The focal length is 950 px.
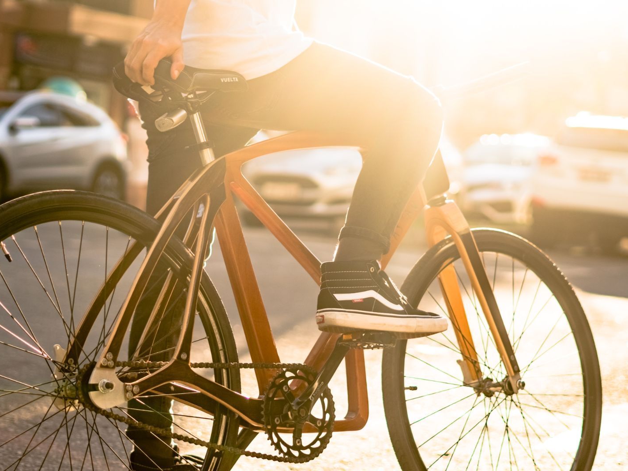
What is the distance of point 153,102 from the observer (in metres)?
2.28

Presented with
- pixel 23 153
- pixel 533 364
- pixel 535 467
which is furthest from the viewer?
pixel 23 153

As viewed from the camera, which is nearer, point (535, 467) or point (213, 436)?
point (213, 436)

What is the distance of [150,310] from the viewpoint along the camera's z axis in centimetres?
236

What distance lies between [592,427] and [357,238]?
3.33 ft

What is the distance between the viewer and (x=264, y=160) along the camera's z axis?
12391 mm

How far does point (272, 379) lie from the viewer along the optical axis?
2.41 meters

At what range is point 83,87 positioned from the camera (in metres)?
26.6

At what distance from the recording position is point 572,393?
3.39m

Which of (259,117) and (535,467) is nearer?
(259,117)

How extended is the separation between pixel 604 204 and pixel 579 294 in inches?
173

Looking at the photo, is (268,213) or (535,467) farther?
(535,467)

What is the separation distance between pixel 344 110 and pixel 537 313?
1.21 m

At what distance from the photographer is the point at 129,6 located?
90.3ft

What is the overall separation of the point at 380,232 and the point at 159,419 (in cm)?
75

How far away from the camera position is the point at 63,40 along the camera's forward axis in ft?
84.1

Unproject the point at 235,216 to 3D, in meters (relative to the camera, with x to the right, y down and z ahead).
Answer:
(-0.20, -0.05, 2.48)

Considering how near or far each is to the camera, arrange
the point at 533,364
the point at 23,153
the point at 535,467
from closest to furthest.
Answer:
the point at 535,467 → the point at 533,364 → the point at 23,153

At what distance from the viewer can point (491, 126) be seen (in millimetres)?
36836

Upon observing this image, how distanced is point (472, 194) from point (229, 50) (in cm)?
1497

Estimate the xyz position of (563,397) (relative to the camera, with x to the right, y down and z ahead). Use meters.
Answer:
(1.06, 0.69, 4.03)

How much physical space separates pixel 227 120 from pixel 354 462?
1.37 metres

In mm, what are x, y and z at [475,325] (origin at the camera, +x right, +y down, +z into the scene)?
(515, 289, 3035)
